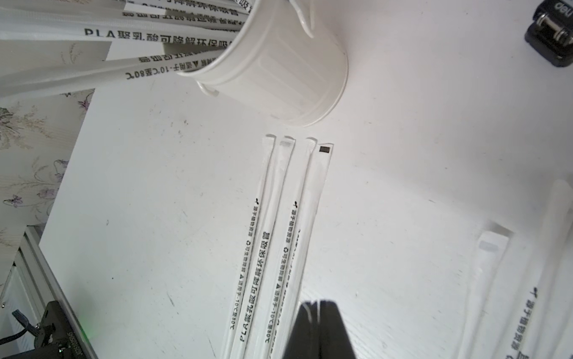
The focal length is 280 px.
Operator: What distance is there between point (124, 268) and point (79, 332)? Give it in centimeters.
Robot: ~12.6 cm
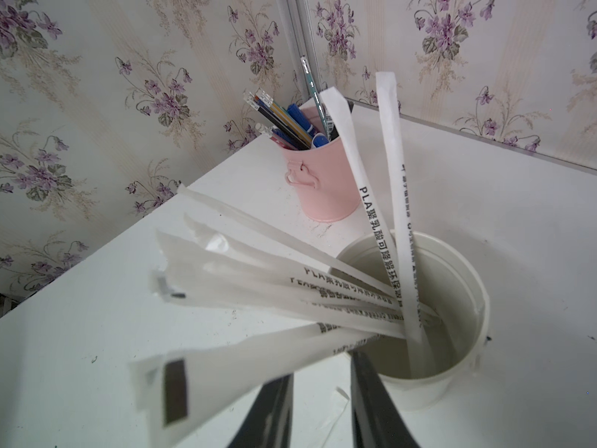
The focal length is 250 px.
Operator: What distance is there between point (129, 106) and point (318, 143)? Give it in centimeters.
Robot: ~39.4 cm
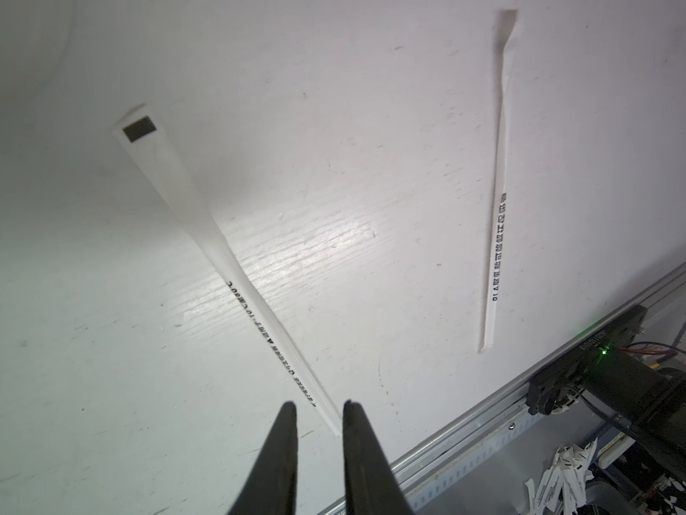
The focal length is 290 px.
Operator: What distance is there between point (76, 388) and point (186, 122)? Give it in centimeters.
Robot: ~12.7 cm
